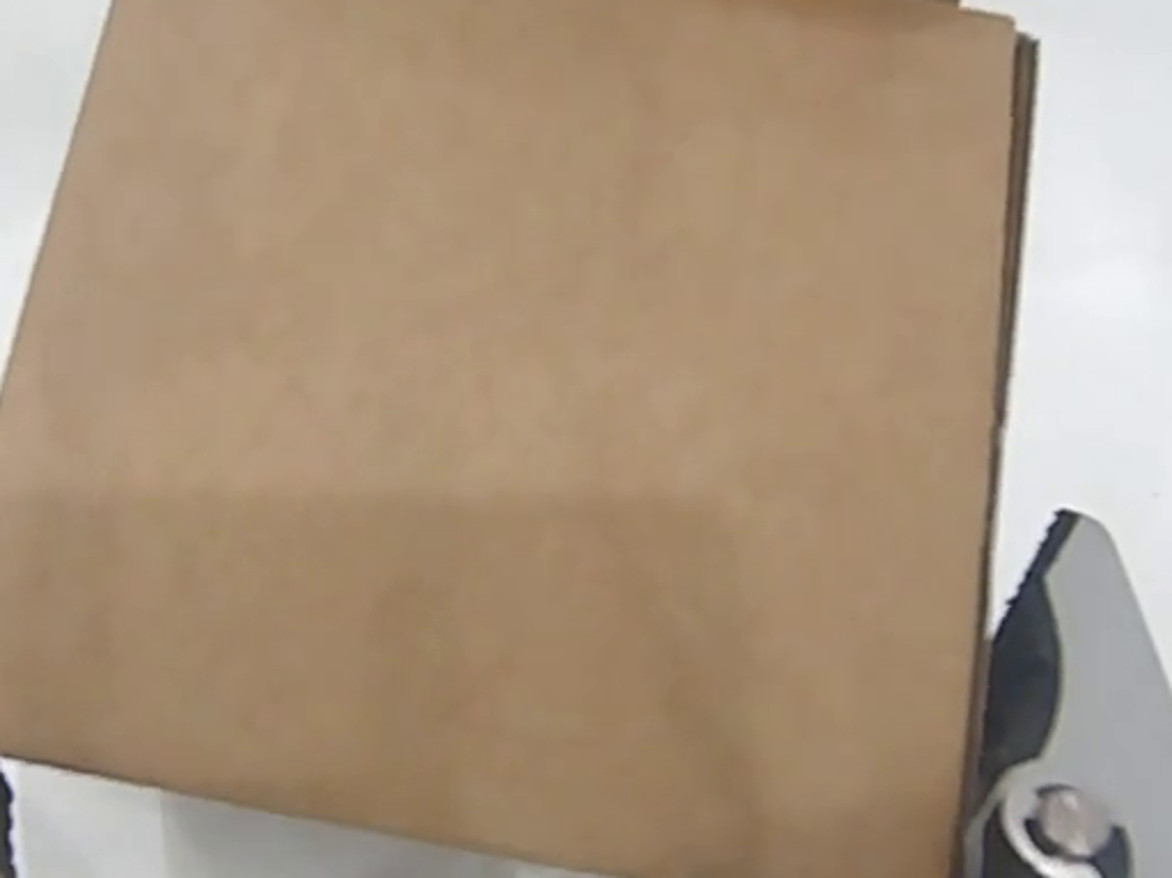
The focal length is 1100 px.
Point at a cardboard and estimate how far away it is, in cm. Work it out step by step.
Position in the image: (501, 400)
Endpoints: (64, 169), (1005, 353)
Span in pixels = √((1005 − 64)² + (353 − 169)²) = 959 px
True span ≈ 8.5 cm
Depth = focal length × true span / span in pixels = 1100 × 8.5 / 959 = 9.7 cm
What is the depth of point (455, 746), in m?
0.086
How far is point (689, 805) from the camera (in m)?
0.085
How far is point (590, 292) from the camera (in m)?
0.095
